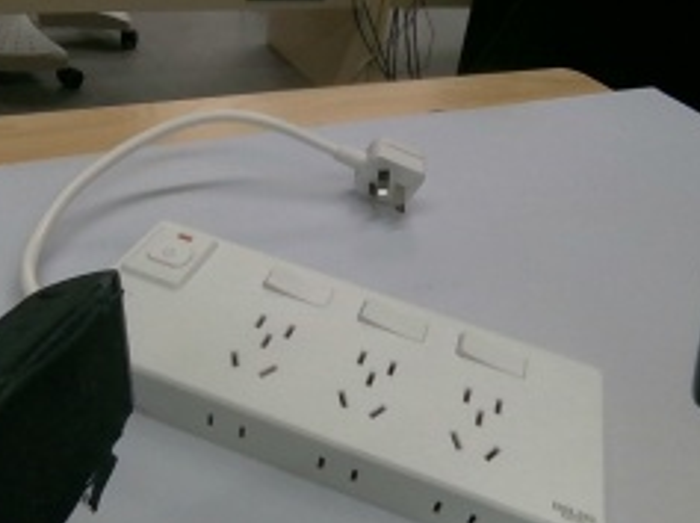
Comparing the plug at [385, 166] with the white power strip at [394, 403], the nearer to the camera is the white power strip.
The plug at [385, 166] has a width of 4 cm.
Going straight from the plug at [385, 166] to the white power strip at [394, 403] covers 16 cm.
